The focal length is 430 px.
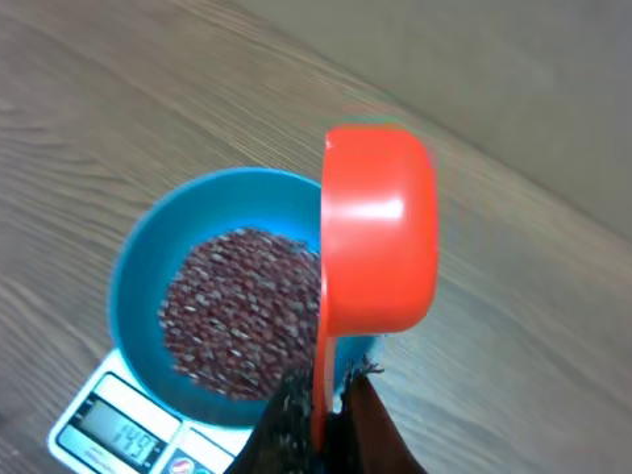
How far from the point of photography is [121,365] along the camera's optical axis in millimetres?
316

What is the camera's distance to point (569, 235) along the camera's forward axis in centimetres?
41.9

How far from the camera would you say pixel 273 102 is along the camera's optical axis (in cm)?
45.5

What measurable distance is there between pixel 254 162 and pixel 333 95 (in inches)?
4.82

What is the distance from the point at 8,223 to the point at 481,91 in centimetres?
44.2

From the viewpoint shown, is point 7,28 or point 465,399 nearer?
point 465,399

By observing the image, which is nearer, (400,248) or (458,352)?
(400,248)

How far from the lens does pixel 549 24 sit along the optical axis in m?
0.325

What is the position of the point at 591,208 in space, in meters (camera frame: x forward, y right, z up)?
(0.426, 0.287, 0.029)

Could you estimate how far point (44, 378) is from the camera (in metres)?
0.328

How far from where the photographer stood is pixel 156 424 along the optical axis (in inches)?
11.94

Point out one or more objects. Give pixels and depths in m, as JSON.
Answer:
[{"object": "red-orange scoop", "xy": [374, 225], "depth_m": 0.075}]

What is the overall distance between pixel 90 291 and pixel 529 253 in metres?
0.398

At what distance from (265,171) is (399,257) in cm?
23.2

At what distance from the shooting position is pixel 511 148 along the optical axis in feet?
1.411

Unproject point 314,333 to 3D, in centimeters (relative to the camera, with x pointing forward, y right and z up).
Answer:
(30.9, -0.1, -7.0)

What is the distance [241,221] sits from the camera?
33.4cm

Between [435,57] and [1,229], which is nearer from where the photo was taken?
[1,229]
